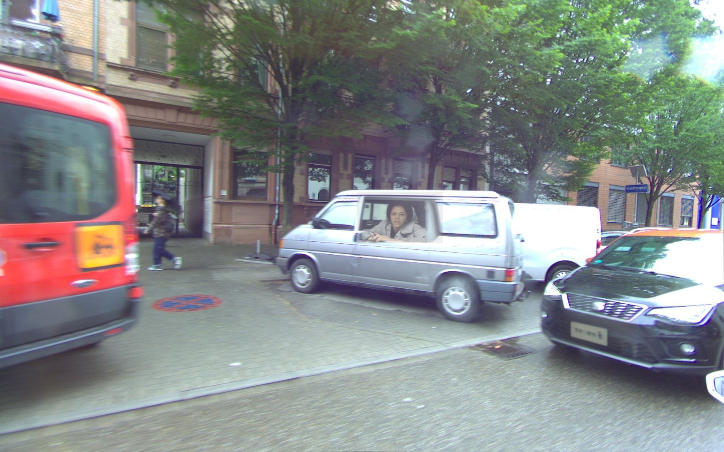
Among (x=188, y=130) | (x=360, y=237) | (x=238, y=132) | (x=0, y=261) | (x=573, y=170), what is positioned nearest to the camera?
(x=0, y=261)

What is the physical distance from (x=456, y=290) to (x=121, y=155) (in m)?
4.57

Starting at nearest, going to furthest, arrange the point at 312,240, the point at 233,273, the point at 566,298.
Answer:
1. the point at 566,298
2. the point at 312,240
3. the point at 233,273

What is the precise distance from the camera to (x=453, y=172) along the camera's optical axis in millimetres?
18440

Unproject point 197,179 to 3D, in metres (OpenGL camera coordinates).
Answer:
(-7.45, 2.10, -16.54)

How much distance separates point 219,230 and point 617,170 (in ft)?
86.5

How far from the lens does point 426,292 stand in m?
5.93

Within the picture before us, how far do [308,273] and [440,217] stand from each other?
265 centimetres

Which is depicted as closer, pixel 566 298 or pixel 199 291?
pixel 566 298

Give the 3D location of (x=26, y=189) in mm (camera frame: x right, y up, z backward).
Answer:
(-2526, 281, -2774)

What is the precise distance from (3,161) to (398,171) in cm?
1478

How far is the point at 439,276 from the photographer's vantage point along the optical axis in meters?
5.99

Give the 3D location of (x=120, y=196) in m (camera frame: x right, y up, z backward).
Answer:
(-2.20, 0.28, -3.34)

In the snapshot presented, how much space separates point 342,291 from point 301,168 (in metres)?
8.05

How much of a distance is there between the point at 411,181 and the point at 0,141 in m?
15.1

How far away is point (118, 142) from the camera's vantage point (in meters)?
3.32

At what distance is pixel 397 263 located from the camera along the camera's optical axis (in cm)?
610

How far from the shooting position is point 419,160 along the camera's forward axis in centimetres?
1695

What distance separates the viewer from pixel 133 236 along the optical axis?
3.41 m

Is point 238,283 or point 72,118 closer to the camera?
point 72,118

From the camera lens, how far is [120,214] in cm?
336

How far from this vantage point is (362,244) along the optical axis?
253 inches
